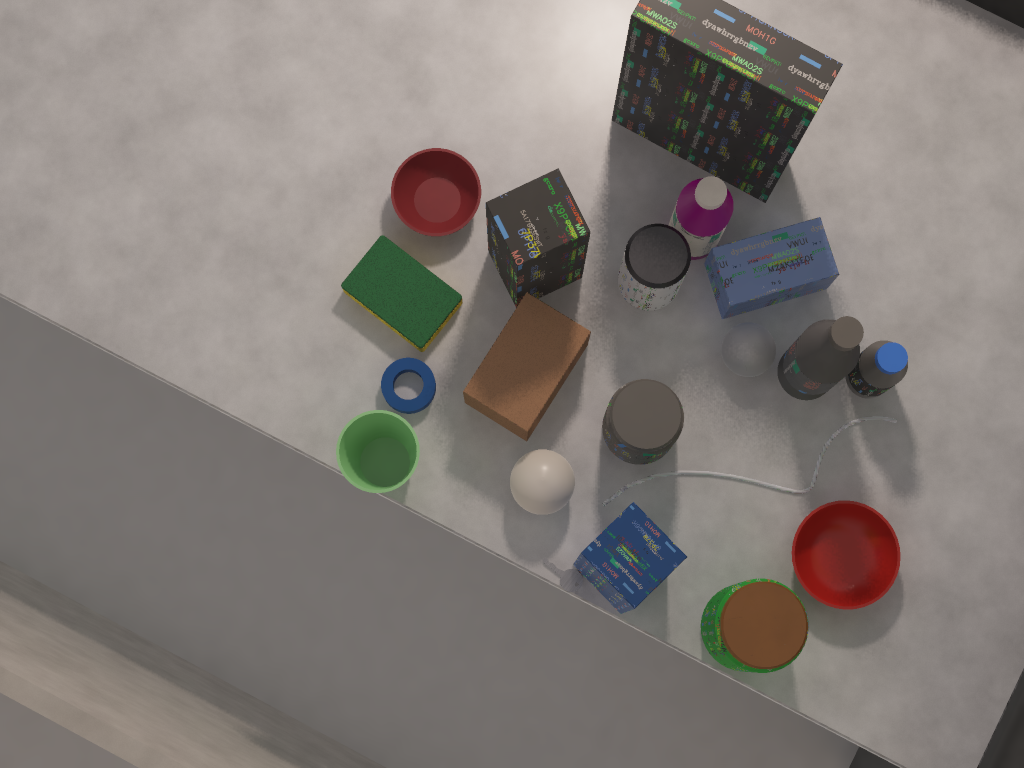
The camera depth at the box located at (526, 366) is one hundred seventy-five centimetres.
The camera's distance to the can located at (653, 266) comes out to one hundred seventy-three centimetres.
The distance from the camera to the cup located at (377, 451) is one hundred eighty-two centimetres.
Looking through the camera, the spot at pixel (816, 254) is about one hundred seventy-eight centimetres away.
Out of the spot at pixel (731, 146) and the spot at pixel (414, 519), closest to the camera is the spot at pixel (731, 146).
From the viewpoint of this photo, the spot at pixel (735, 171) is one hundred eighty-two centimetres away.
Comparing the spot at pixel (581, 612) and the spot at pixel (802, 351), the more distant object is the spot at pixel (581, 612).
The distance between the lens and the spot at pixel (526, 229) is one hundred sixty-five centimetres.
